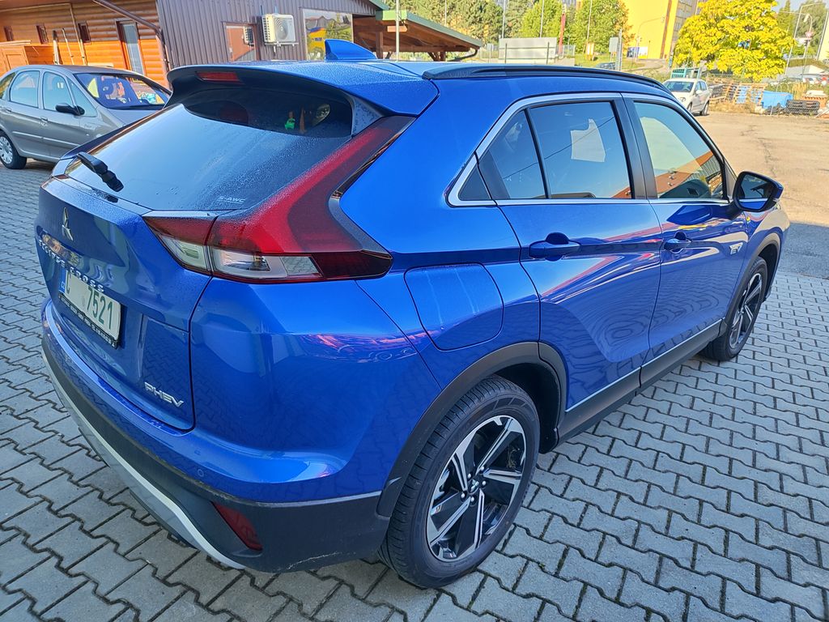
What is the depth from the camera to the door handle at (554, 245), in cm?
168.4
